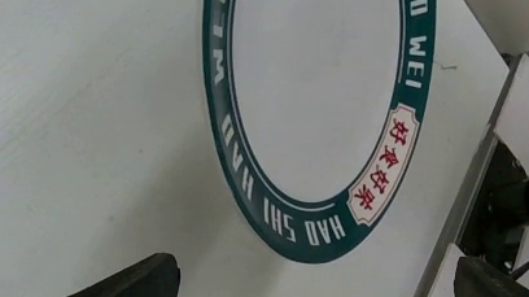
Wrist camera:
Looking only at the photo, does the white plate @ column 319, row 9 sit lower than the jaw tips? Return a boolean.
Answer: false
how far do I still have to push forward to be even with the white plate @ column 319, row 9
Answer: 0.121 metres
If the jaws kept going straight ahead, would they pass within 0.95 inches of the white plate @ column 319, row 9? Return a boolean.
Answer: true
